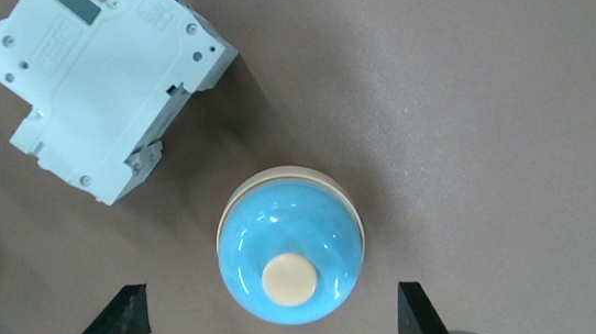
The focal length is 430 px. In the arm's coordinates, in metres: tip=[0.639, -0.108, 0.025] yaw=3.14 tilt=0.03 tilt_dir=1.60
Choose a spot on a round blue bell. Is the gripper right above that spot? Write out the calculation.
Round blue bell: at (290, 247)
Spot straight below the gripper: (272, 290)
Gap right in the picture ≈ 0.008 m
Gap up in the picture ≈ 0.019 m
Picture right, in the arm's axes = (cos(yaw), sin(yaw)) = (cos(3.14), sin(3.14)) = (-1.000, 0.002)
Picture up, in the arm's axes = (-sin(yaw), cos(yaw)) = (-0.002, -1.000)
Move = gap right × picture right + gap up × picture up = 0.008 × (-1.000, 0.002) + 0.019 × (-0.002, -1.000) = (-0.008, -0.019) m
Target = tip + move = (0.639, -0.108) + (-0.008, -0.019) = (0.631, -0.127) m
Distance to move = √((-0.008)² + (-0.019)²) = 0.021 m
Lined up (within 0.02 m)? 0.021 ≥ 0.02, so no
